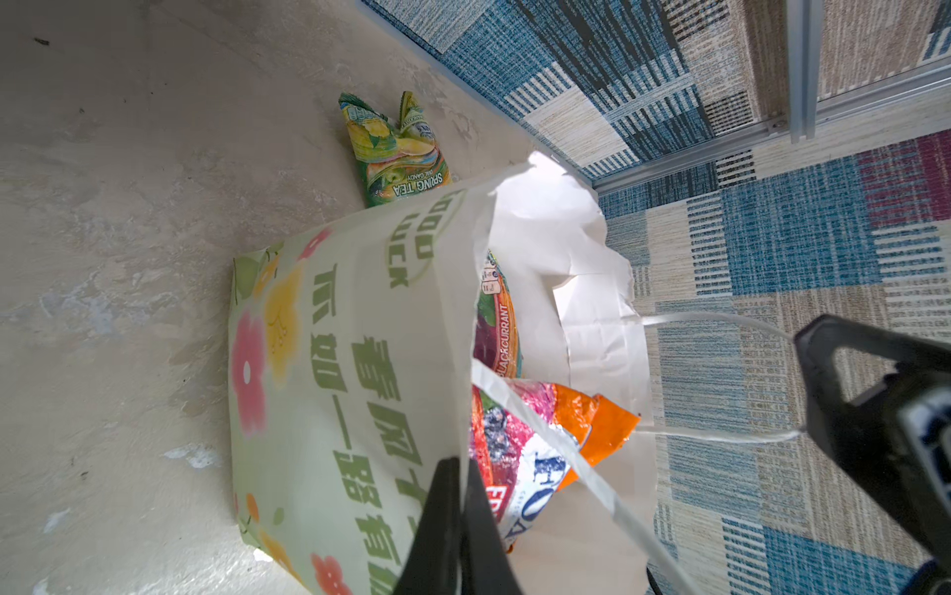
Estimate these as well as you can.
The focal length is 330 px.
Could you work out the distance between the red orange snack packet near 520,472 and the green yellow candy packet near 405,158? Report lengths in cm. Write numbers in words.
Thirty-two centimetres

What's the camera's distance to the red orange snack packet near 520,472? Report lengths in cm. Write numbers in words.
Sixteen centimetres

